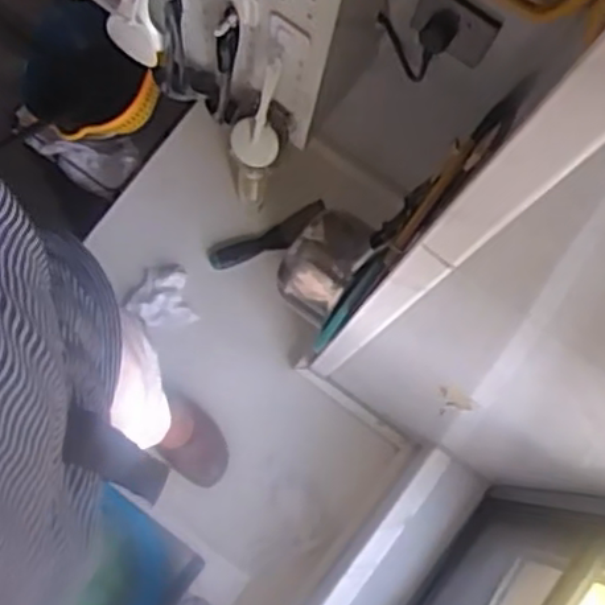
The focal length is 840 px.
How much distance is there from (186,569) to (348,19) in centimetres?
86.1

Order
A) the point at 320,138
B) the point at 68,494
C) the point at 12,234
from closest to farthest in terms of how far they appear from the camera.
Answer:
the point at 12,234
the point at 68,494
the point at 320,138

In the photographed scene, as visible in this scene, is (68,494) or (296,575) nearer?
(68,494)

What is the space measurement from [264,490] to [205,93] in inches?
24.98

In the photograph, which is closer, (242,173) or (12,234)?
(12,234)

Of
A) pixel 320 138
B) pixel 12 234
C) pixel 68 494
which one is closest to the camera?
pixel 12 234

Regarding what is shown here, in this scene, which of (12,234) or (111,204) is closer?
(12,234)

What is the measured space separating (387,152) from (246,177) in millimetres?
224

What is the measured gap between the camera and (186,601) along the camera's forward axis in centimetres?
127.0

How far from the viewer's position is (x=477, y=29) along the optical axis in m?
0.894

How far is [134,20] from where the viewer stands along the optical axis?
2.905ft

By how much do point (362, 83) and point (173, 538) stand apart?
2.525 ft

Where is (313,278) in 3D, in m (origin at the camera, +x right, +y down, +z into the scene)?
(0.012, -0.028, 0.969)

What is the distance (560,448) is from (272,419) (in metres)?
0.601

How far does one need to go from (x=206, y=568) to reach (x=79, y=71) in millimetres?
862

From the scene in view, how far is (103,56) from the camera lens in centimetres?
143.9

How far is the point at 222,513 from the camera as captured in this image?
51.87 inches

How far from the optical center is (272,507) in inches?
51.55

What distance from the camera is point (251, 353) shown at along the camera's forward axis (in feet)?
4.399

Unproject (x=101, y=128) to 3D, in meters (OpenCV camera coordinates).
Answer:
(-0.317, -0.273, 1.301)

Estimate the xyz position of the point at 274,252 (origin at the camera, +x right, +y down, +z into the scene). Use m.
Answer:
(-0.047, -0.079, 1.350)

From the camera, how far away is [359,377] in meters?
1.248

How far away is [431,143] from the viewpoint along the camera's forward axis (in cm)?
112.2
